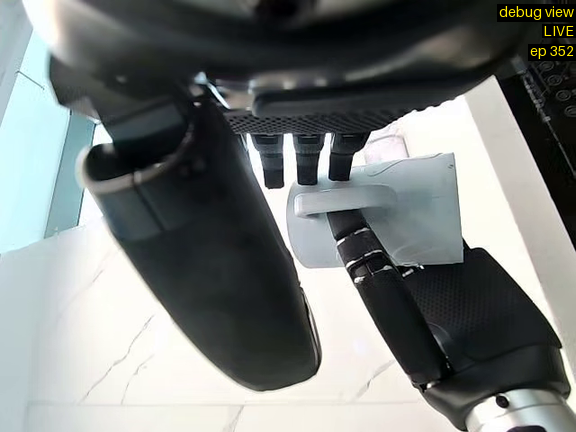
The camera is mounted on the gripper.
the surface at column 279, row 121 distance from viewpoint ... 7.0 centimeters.
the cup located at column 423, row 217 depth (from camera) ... 15.5 centimeters.
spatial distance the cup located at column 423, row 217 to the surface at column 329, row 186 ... 5.8 centimeters.
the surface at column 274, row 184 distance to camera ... 16.9 centimeters.
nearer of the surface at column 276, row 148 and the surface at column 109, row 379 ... The surface at column 276, row 148.
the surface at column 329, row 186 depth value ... 17.1 centimeters.
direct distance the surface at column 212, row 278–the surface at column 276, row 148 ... 8.0 centimeters.
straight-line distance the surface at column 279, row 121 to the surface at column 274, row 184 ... 9.9 centimeters.
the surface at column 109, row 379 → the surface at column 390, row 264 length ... 124.3 centimeters.
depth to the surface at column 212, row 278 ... 6.1 centimeters.
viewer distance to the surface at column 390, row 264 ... 14.8 centimeters.
